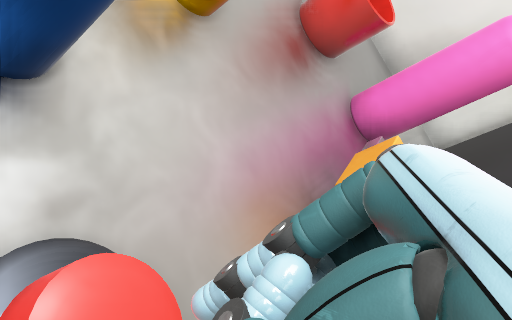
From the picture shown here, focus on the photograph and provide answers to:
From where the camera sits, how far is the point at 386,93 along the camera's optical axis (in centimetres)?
55.7

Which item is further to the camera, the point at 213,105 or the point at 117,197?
the point at 213,105

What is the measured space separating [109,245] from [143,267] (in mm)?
90

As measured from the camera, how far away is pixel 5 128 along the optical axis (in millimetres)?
259

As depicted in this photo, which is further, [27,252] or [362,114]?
[362,114]

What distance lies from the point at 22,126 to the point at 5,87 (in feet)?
0.081

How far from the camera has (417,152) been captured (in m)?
0.108

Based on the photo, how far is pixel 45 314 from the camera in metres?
0.162

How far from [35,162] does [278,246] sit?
0.620 ft

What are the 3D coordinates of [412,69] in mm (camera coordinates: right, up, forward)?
(183, 106, 544)

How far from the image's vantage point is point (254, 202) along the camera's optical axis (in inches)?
15.38

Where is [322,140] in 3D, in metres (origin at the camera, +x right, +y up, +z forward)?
(0.073, 0.022, 0.513)

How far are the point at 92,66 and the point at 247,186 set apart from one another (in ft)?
0.506

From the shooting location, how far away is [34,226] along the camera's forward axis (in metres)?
0.250

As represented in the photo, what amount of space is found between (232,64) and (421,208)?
0.369 metres

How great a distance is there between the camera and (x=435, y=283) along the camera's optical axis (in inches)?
2.92

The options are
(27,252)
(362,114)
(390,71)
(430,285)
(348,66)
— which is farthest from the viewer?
(390,71)

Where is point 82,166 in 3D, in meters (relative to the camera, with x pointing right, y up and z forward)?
(-0.106, -0.004, 0.285)

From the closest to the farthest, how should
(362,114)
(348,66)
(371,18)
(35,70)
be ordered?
1. (35,70)
2. (371,18)
3. (362,114)
4. (348,66)

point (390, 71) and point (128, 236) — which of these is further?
point (390, 71)

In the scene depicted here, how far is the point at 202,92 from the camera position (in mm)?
394

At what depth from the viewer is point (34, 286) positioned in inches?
7.14
